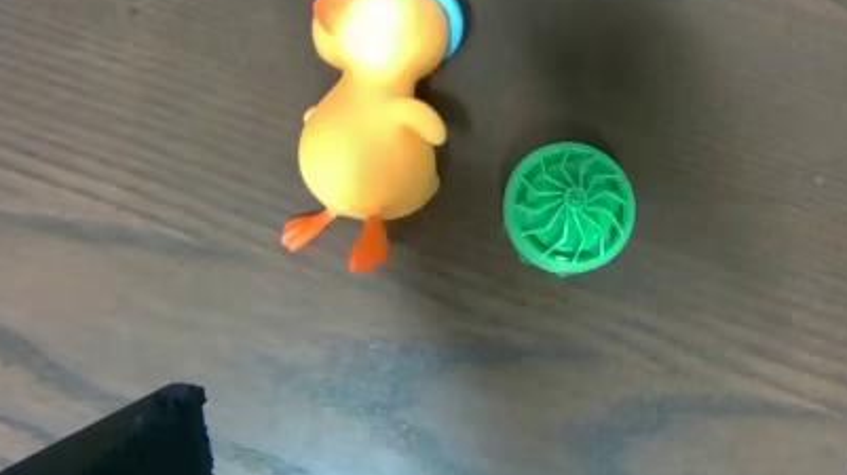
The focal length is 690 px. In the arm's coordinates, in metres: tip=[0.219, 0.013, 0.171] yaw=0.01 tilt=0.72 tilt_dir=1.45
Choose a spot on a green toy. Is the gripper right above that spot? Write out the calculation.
Green toy: at (571, 193)
Spot straight below the gripper: (470, 383)
Error right in the image: about 0.035 m
Error up in the image: about 0.072 m
Image right, in the arm's axes = (cos(yaw), sin(yaw)) = (cos(0.01), sin(0.01)) = (1.000, 0.010)
Image up, in the arm's axes = (-sin(yaw), cos(yaw)) = (-0.010, 1.000)
Move = error right * image right + error up * image up = 0.035 * (1.000, 0.010) + 0.072 * (-0.010, 1.000) = (0.034, 0.072) m
Goal = tip + move = (0.219, 0.013) + (0.034, 0.072) = (0.253, 0.085) m
Distance to move = sqrt(0.034^2 + 0.072^2) = 0.080 m
Lined up (within 0.02 m)? 0.080 >= 0.02, so no
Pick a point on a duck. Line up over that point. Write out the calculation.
Duck: at (387, 17)
Spot straight below the gripper: (470, 383)
Error right in the image: about -0.037 m
Error up in the image: about 0.132 m
Image right, in the arm's axes = (cos(yaw), sin(yaw)) = (cos(0.01), sin(0.01)) = (1.000, 0.010)
Image up, in the arm's axes = (-sin(yaw), cos(yaw)) = (-0.010, 1.000)
Move = error right * image right + error up * image up = -0.037 * (1.000, 0.010) + 0.132 * (-0.010, 1.000) = (-0.038, 0.132) m
Goal = tip + move = (0.219, 0.013) + (-0.038, 0.132) = (0.181, 0.145) m
Distance to move = sqrt((-0.038)^2 + 0.132^2) = 0.137 m
Lined up before moving (within 0.02 m)? 0.137 >= 0.02, so no
